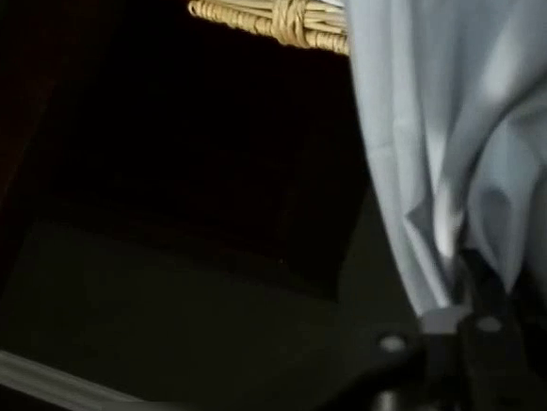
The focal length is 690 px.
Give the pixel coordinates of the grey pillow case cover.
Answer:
(488, 67)

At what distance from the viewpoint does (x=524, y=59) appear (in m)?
0.138

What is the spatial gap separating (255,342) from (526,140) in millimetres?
1647

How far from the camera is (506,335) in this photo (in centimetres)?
11.9

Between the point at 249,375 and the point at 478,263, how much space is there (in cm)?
162.9

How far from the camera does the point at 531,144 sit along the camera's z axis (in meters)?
0.144

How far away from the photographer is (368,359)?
4.44 inches

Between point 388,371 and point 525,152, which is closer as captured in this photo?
point 388,371

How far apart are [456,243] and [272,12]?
1.338 ft

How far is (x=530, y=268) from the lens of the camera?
0.147 meters

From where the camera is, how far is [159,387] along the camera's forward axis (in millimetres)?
1745

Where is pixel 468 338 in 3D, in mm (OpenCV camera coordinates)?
(34, 24, 118)

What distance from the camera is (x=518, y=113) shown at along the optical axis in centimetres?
14.4

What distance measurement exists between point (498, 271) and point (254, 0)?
1.411 feet

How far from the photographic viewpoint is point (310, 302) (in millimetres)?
1759

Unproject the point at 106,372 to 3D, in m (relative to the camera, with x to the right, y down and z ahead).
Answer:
(-0.409, 0.418, 1.781)
